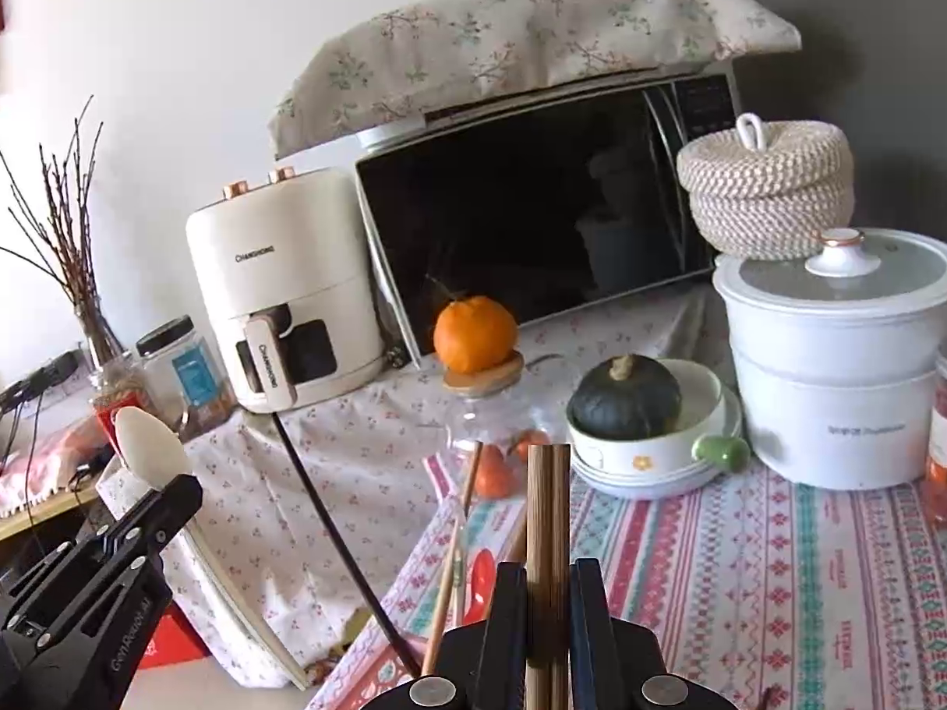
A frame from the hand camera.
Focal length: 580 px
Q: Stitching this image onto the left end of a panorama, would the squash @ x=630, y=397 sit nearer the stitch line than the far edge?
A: yes
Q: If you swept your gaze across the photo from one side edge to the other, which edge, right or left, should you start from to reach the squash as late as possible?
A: left
